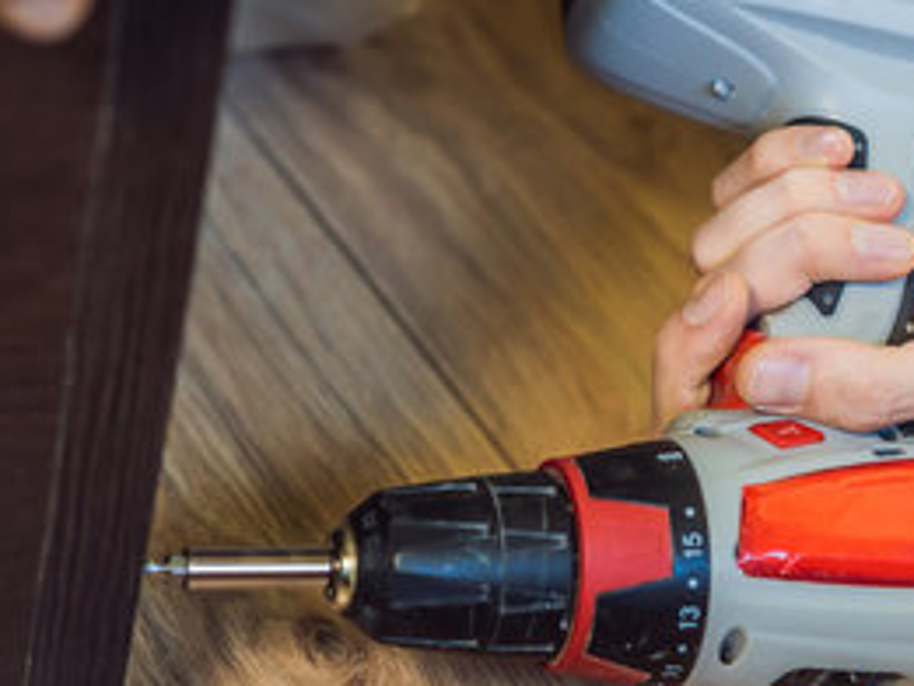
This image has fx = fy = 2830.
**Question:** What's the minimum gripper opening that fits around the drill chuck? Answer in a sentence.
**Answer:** Side to side, the width of the drill chuck is about 0.043 m.

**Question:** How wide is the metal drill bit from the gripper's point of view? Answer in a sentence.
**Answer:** The real-world width of the metal drill bit is close to 0.010 m.

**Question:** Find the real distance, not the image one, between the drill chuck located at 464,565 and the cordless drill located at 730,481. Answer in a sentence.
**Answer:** The straight-line distance between the drill chuck located at 464,565 and the cordless drill located at 730,481 is 0.075 m.

